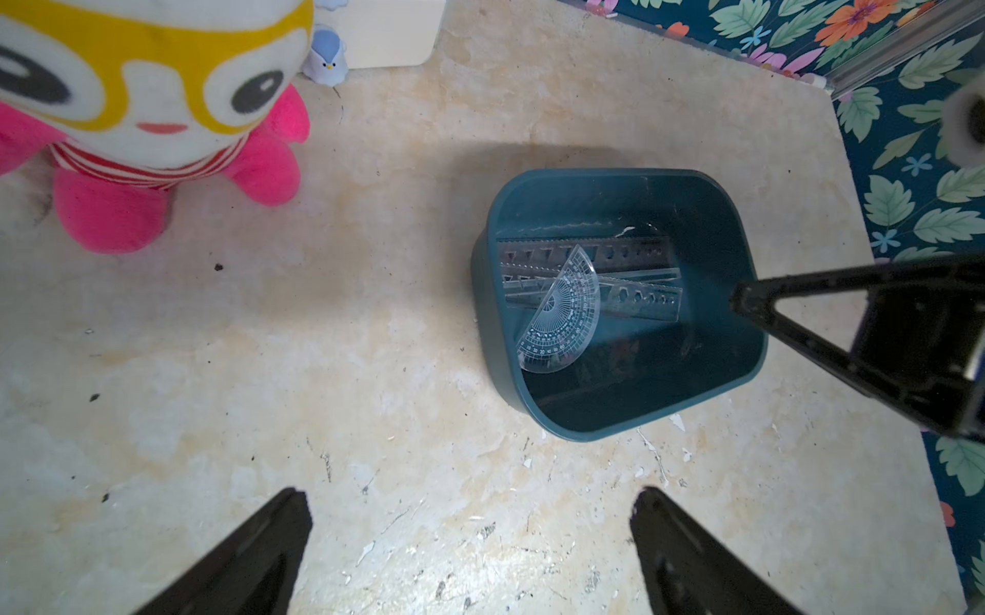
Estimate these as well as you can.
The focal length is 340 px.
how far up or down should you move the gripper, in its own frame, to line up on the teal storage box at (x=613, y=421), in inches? The gripper should go 2.9 in down.
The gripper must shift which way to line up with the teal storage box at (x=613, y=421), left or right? That's right.
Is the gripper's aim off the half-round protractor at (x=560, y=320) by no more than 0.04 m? No
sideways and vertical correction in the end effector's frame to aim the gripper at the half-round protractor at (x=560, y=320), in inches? You'd move 2.7 in right and 1.9 in down.
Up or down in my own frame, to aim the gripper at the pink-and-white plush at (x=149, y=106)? The gripper should go up.
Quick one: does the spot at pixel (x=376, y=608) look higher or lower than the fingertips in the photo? In the photo, the spot at pixel (x=376, y=608) appears lower than the fingertips.
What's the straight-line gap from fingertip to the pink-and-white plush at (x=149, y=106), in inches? That's about 5.8 in.
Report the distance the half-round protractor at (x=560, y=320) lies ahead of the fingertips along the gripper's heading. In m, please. 0.187 m.
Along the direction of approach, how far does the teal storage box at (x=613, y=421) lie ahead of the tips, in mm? I'd say 104 mm.
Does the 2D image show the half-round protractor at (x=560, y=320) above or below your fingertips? The half-round protractor at (x=560, y=320) appears above the fingertips in the 2D image.
